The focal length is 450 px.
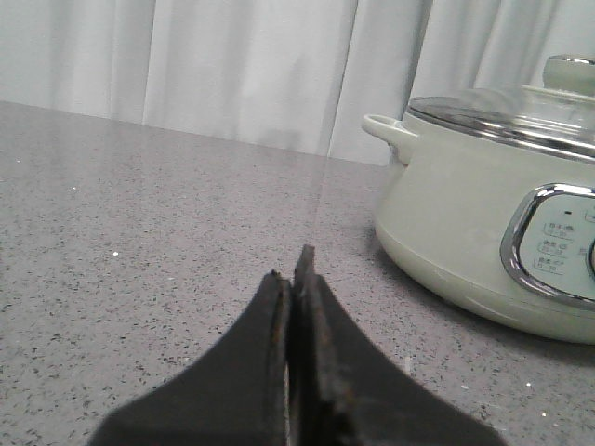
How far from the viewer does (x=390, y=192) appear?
38.4 cm

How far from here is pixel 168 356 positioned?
247mm

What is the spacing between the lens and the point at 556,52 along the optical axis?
730 mm

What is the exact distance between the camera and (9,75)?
743 mm

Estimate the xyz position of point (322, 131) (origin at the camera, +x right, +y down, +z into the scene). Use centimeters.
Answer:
(4.0, -12.0, 77.2)

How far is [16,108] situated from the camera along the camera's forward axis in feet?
2.467

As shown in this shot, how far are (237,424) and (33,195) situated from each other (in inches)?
17.40

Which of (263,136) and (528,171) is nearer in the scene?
(528,171)

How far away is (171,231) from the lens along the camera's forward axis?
1.307ft

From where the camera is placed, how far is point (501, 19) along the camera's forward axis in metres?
0.705

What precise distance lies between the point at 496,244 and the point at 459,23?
1.729 feet

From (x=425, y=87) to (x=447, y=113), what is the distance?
1.436 ft

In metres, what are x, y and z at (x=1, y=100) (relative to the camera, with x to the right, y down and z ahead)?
(-0.492, -0.168, 0.761)

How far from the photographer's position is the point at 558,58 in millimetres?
359

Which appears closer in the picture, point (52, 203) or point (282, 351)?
point (282, 351)

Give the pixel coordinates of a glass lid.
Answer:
(507, 116)

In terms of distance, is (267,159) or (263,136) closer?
(267,159)

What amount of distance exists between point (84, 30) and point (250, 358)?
77.7cm

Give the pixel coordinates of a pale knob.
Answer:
(568, 73)
